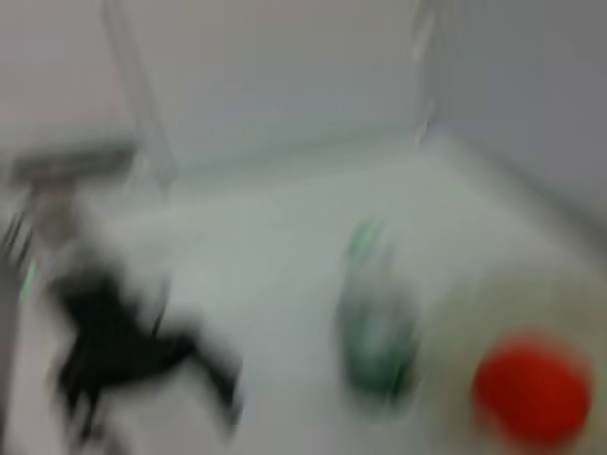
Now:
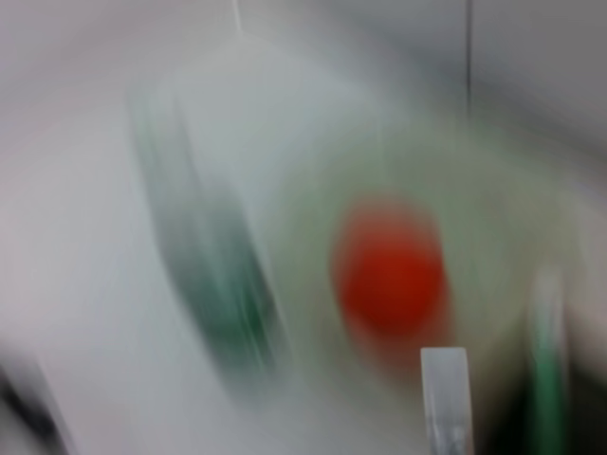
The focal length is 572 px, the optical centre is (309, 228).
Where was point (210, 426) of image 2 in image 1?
out of view
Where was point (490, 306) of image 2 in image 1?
out of view
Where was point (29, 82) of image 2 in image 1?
[233, 157]
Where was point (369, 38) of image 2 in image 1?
[544, 202]
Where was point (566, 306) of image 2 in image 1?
out of view
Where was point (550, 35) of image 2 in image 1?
out of view
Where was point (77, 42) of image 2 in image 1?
[281, 134]
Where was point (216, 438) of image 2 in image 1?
out of view
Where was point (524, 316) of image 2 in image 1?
out of view
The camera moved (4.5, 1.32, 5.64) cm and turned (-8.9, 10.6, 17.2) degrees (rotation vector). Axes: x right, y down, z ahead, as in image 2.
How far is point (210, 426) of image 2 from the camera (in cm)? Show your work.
Match in image 1: out of view, so can't triangulate
Depth by eye ~ 41.5 cm
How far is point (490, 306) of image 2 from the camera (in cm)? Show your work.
Match in image 1: out of view, so can't triangulate
Depth by eye ~ 41.1 cm
